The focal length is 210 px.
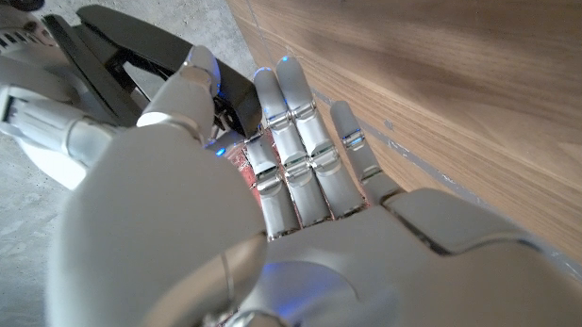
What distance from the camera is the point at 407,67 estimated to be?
0.673 feet

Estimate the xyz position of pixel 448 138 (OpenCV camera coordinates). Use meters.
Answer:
(0.155, -0.023, 0.208)

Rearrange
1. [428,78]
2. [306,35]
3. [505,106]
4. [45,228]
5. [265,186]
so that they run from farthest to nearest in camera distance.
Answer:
[45,228] → [306,35] → [428,78] → [505,106] → [265,186]

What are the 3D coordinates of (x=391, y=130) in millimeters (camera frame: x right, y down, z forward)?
(134, -40, 281)

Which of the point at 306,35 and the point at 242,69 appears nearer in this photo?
the point at 306,35

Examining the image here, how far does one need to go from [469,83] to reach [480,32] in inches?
1.38

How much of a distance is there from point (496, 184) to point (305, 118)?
0.195 m

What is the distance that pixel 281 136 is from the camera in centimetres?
11.9

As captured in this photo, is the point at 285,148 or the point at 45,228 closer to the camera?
the point at 285,148

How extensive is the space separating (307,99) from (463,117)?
153mm

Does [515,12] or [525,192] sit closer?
[515,12]

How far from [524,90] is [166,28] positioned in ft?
2.516

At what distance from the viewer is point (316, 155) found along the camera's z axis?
11.4 cm

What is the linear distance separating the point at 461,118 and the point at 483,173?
5.5 cm

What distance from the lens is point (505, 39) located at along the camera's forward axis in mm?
131

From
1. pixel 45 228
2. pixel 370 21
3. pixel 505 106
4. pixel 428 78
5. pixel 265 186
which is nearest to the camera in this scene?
pixel 265 186

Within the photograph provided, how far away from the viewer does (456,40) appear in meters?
0.155

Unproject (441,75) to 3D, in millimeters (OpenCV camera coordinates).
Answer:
(126, -67, 179)

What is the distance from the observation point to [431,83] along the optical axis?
19.2 centimetres

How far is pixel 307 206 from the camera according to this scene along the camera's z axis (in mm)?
107

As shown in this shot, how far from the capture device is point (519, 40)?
12.6cm

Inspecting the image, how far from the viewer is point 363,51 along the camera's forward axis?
24.7cm

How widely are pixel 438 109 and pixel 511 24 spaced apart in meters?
0.082
